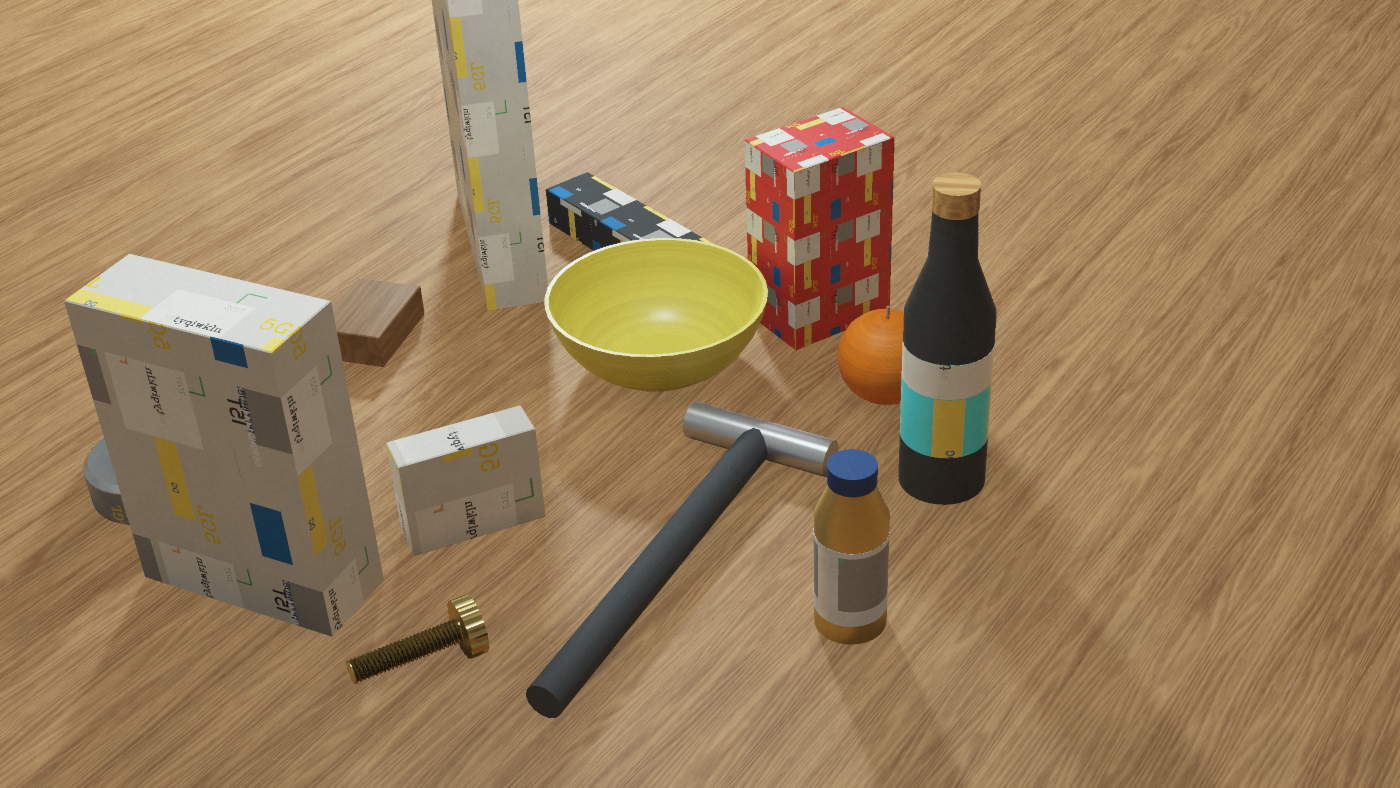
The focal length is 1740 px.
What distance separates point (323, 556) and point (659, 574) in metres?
0.210

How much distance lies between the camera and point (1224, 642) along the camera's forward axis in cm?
107.0

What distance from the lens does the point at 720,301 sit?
53.77 inches

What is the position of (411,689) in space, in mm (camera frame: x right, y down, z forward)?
(-176, 181, 1064)

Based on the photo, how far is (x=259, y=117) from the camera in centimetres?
172.6

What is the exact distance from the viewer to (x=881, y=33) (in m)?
1.833

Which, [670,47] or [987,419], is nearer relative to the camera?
[987,419]

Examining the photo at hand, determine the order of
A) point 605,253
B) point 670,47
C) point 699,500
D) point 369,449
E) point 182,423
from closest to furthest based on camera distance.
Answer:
point 182,423, point 699,500, point 369,449, point 605,253, point 670,47

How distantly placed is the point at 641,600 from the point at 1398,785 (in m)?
0.453

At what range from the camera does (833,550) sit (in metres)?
1.042

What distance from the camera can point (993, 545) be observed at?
1.153 meters

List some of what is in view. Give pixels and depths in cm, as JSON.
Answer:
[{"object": "bottle", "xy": [948, 355], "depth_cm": 111.9}, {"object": "box", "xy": [231, 438], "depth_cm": 103.7}]

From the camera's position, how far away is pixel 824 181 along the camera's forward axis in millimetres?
1281

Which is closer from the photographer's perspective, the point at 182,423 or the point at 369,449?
the point at 182,423

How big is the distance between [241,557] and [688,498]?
292mm

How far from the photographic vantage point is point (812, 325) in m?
1.346

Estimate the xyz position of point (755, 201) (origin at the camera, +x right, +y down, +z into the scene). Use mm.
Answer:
(42, -146, 1322)

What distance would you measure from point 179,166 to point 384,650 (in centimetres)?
75.8
